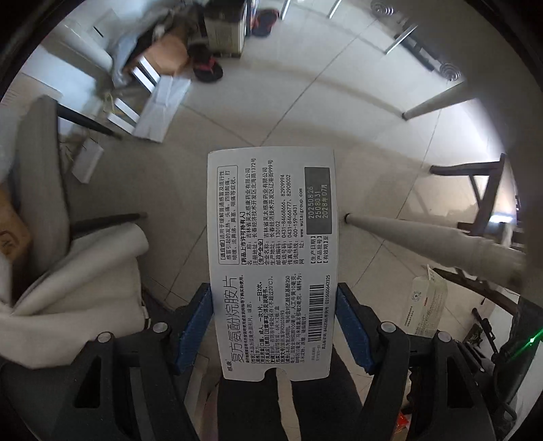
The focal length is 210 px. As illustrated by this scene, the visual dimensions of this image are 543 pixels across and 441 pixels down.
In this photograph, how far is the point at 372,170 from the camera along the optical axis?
68.6 centimetres

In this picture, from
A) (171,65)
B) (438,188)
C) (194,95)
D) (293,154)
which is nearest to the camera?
(293,154)

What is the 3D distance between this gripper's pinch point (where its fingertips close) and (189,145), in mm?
651

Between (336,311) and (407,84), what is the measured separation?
108.2cm

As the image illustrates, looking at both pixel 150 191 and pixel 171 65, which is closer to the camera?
pixel 171 65

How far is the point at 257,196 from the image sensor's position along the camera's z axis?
10.5 cm

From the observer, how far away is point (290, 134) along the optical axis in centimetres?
63.4

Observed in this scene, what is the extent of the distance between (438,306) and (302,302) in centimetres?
130.6

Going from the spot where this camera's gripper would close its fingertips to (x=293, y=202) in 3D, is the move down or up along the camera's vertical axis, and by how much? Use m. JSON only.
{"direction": "up", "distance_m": 0.049}

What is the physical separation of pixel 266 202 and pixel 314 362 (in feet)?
0.326

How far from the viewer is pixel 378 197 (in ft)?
2.321

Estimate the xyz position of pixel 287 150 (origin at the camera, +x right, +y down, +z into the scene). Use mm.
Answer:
(8, -42, 103)

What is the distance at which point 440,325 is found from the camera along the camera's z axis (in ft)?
3.060

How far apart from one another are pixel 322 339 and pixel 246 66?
32.35 inches

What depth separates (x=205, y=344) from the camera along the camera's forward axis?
74.7 centimetres

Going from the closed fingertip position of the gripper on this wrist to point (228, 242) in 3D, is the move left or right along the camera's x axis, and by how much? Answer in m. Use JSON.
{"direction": "left", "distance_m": 0.022}

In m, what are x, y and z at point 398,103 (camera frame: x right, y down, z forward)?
(0.549, -0.554, 0.655)

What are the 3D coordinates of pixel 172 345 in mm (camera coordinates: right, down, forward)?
(-38, 44, 64)

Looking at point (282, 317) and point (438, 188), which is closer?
point (282, 317)

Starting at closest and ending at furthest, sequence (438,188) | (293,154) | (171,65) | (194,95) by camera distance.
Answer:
(293,154) < (171,65) < (194,95) < (438,188)

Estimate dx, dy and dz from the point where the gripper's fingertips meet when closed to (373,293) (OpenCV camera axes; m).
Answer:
(0.434, 0.233, 0.663)

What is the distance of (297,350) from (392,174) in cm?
80.3

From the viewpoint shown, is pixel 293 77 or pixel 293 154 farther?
pixel 293 77

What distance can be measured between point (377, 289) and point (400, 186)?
446 millimetres

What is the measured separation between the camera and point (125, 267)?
556 mm

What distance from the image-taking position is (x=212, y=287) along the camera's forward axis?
0.354 ft

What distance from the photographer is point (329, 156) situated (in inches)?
4.06
